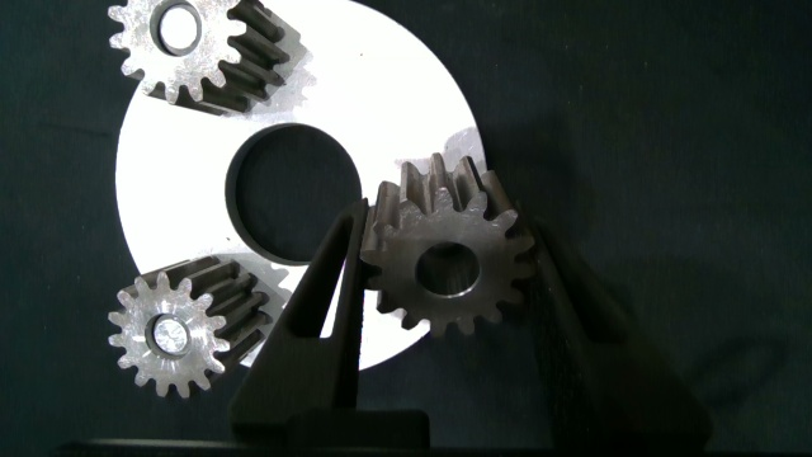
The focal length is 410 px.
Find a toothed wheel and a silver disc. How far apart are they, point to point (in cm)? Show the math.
Toothed wheel: pixel (444, 198), depth ≈ 9.3 cm
Silver disc: pixel (371, 89), depth ≈ 13.9 cm
Offset in the image plane ≈ 4.5 cm
Depth offset = 13.9 − 9.3 = 4.6 cm
Straight-line distance = √(offset in the image plane² + depth offset²) = √(4.5² + 4.6²) = 6.4 cm
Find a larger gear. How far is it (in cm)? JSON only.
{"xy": [212, 74], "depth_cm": 11.6}
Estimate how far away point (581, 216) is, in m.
0.14
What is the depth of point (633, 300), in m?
0.15
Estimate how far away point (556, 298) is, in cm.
8.8
